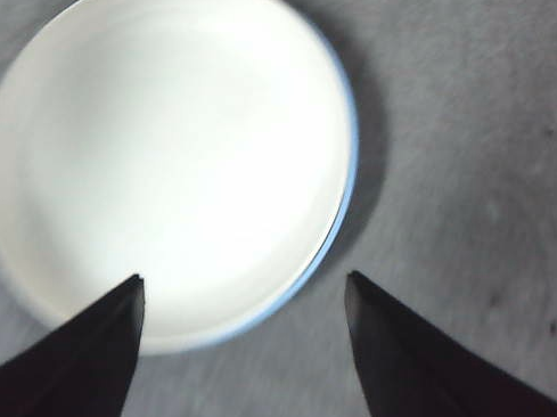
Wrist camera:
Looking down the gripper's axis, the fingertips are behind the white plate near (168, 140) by 17.5 centimetres.
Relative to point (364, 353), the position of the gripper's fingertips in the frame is higher.
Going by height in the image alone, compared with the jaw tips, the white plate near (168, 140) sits higher.
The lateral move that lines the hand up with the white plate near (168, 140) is 4.4 centimetres to the left.
